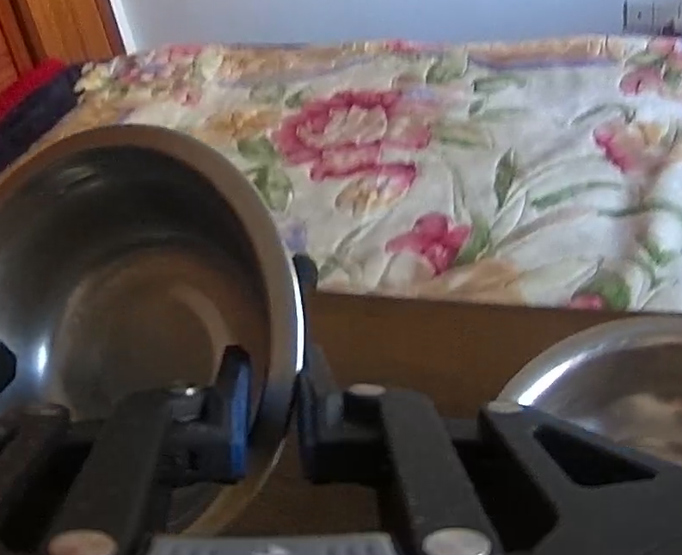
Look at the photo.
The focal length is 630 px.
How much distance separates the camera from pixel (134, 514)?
~6.2 centimetres
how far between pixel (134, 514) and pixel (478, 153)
~85.7 centimetres
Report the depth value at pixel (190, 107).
~111.5 centimetres
